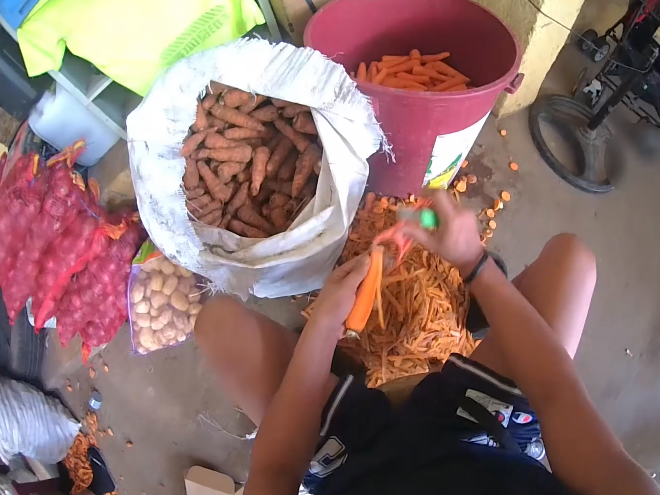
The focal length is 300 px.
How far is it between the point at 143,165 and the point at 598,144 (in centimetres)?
157.8

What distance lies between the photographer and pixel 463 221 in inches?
15.51

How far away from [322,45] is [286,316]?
0.828 meters

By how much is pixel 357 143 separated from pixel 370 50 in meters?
0.417

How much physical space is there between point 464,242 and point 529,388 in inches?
8.97

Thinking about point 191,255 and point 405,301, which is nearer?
point 191,255

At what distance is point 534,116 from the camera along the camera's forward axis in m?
0.961

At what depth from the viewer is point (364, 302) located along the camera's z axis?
0.426 metres

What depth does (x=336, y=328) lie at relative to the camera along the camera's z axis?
1.362ft

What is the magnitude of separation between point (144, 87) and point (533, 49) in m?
1.208

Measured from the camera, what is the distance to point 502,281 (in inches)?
14.46

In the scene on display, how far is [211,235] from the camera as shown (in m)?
0.585

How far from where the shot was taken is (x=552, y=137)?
91.9 cm

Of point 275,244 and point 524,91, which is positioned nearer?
point 275,244

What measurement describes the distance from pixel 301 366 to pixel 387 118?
452mm

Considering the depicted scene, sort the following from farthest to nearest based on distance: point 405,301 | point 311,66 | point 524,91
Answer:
point 524,91 → point 405,301 → point 311,66

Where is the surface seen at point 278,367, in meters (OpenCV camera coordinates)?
(-0.085, 0.185, 0.441)

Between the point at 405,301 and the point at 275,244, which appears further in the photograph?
the point at 405,301

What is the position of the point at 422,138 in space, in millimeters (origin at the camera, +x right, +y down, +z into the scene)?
(185, -227, 572)

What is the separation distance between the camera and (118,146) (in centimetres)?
77.1

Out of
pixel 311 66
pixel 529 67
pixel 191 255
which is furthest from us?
pixel 529 67

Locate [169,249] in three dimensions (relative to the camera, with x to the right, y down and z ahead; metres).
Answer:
(-0.309, 0.001, 0.518)

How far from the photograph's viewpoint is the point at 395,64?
29.61 inches
